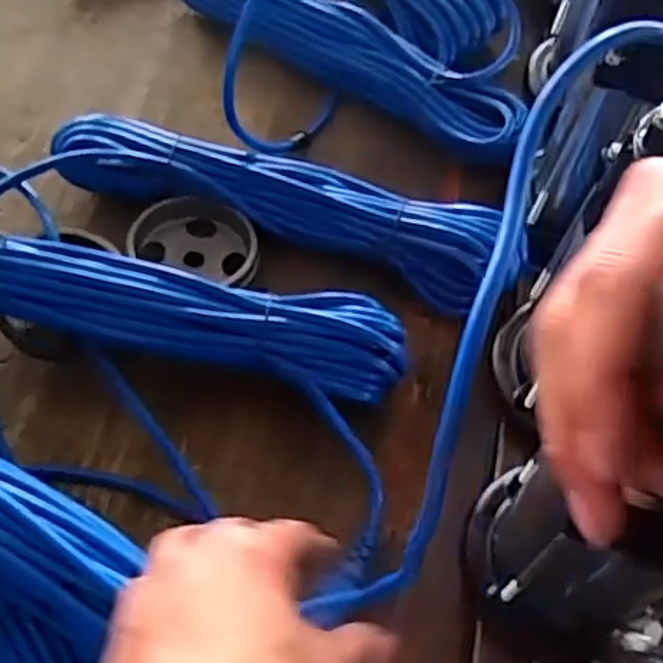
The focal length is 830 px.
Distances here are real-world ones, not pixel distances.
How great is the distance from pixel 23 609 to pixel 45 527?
4.6cm

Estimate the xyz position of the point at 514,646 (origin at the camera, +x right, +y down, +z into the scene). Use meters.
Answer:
(0.108, 0.185, 0.477)

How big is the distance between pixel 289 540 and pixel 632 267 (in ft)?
0.656

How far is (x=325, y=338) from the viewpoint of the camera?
527 millimetres

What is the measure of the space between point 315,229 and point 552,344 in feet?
1.410

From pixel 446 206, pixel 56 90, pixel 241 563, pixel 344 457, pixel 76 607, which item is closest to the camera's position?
pixel 241 563

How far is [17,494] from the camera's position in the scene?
0.447 meters

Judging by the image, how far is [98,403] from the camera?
55.0 centimetres

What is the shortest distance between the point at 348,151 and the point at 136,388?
0.284 m

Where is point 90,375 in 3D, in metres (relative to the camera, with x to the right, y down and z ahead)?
(-0.157, 0.029, 0.556)

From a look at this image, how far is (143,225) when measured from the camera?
597 mm

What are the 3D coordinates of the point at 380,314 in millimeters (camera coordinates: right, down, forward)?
(33, -11, 540)

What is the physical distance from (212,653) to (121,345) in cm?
28.6

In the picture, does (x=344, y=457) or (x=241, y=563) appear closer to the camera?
(x=241, y=563)

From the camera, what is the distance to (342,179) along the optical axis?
24.22 inches

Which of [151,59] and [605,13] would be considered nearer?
[605,13]

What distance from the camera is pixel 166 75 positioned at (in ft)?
2.405

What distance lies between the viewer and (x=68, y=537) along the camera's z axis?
0.439 metres

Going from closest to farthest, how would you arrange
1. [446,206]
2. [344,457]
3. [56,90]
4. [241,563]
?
1. [241,563]
2. [344,457]
3. [446,206]
4. [56,90]

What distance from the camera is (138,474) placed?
528 millimetres

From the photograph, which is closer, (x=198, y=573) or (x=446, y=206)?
(x=198, y=573)

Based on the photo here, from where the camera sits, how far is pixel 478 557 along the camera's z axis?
19.63 inches

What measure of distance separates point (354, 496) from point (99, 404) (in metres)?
0.178
